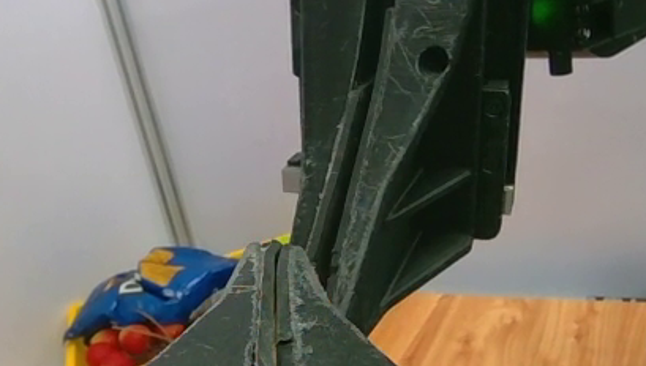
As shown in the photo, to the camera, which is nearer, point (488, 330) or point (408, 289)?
point (408, 289)

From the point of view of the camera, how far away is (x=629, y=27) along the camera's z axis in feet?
0.99

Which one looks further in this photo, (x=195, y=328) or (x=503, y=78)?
(x=503, y=78)

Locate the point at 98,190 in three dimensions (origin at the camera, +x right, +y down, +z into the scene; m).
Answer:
(-0.340, 0.011, 1.013)

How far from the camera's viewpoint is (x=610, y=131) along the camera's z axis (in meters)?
0.81

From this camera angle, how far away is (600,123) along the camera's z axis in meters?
0.81

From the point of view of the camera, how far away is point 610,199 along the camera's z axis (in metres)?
0.84

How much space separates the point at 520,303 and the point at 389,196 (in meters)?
0.73

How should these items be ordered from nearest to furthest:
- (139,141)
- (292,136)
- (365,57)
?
(365,57), (292,136), (139,141)

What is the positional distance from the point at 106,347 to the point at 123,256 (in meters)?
0.25

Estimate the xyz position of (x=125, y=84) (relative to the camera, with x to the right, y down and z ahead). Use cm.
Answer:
(-31.5, -15.7, 106.6)

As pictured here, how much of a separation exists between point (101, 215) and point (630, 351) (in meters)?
0.72

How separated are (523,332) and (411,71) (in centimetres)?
67.6

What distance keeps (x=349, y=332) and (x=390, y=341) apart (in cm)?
75.8

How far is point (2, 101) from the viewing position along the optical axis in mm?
867

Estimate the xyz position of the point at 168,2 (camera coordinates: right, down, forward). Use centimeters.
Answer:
(-23.1, -26.8, 99.9)

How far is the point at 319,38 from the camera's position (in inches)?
7.59

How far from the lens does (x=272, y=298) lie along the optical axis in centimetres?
11.1

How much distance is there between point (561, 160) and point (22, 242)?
0.70m

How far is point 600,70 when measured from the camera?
31.06 inches

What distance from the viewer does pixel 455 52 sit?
0.18m

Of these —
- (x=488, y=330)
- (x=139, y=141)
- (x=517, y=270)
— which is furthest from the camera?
(x=139, y=141)

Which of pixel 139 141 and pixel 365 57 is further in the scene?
pixel 139 141
